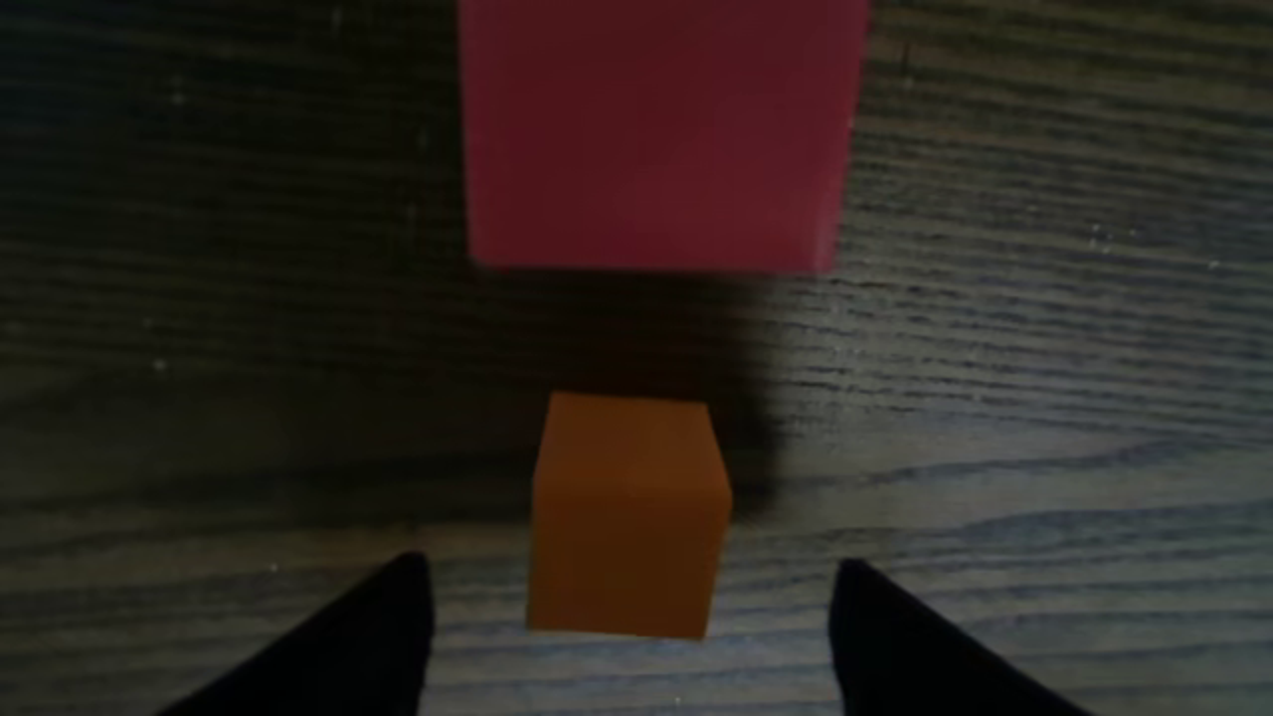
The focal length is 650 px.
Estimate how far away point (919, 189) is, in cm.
9.5
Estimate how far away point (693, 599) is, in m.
0.09
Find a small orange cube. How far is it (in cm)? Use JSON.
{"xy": [633, 500], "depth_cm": 8.2}
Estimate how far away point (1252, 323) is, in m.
0.10
